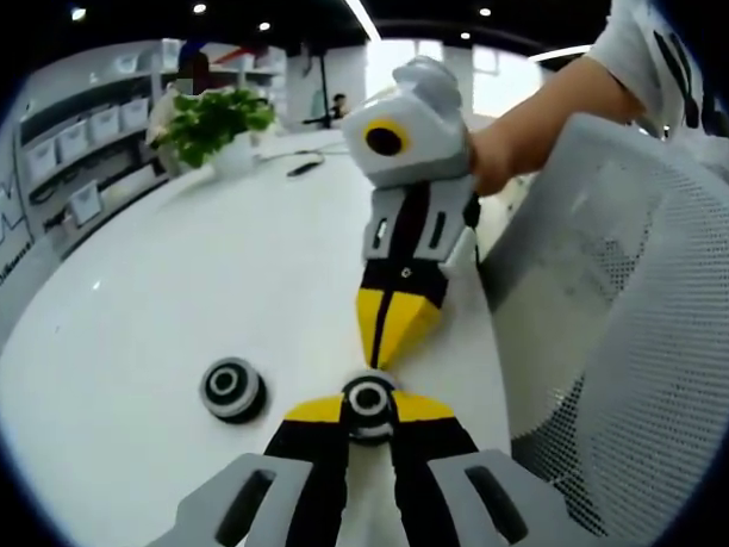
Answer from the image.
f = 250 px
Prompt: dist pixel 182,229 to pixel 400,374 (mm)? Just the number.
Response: 435

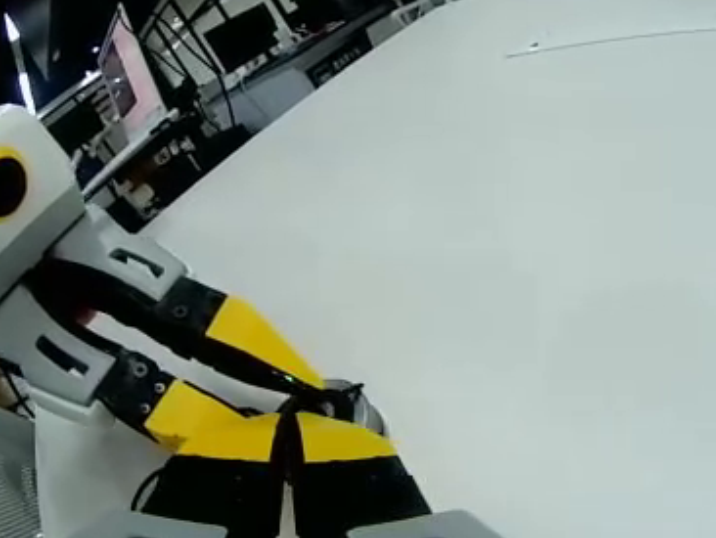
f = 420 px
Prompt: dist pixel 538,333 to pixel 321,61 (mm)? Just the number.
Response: 2116

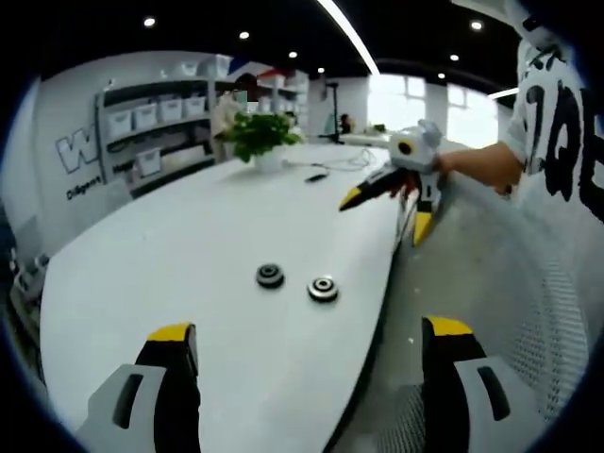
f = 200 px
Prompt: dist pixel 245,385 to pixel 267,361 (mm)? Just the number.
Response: 39

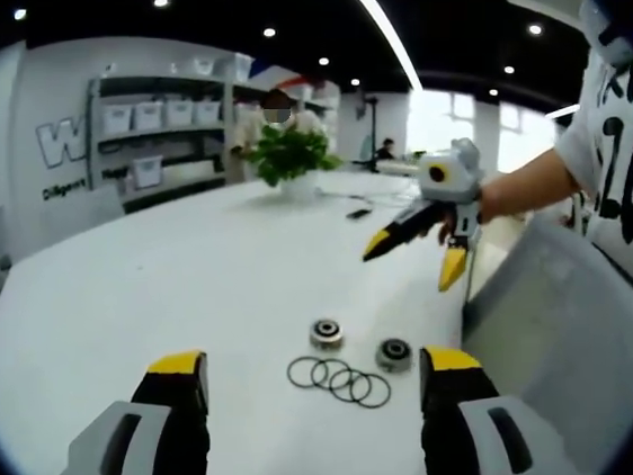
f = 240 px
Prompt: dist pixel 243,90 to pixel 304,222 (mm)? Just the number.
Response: 2625

